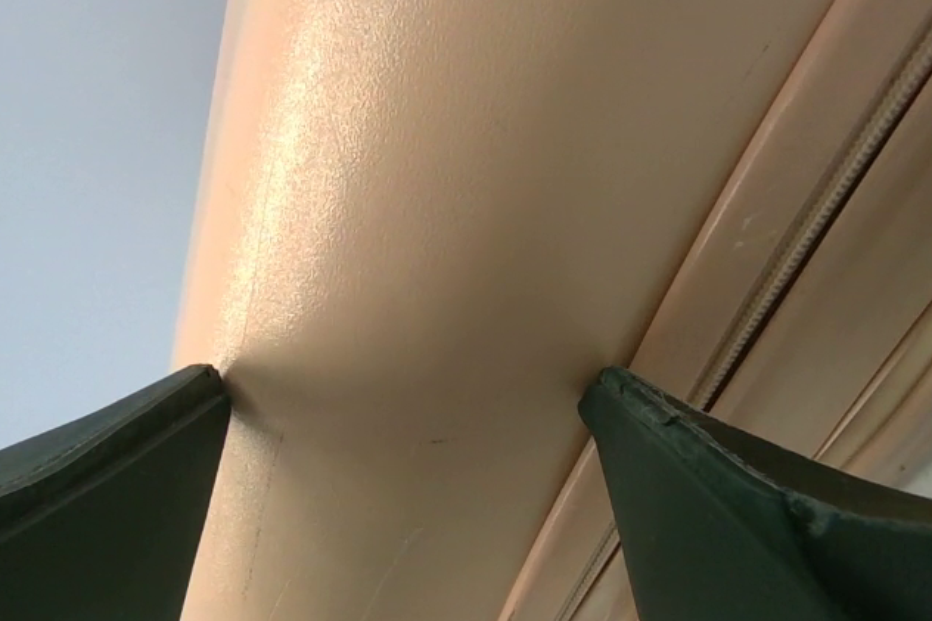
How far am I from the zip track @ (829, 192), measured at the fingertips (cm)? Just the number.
10.5
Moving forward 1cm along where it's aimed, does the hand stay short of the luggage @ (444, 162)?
Yes
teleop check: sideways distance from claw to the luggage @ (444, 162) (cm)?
right by 0.7
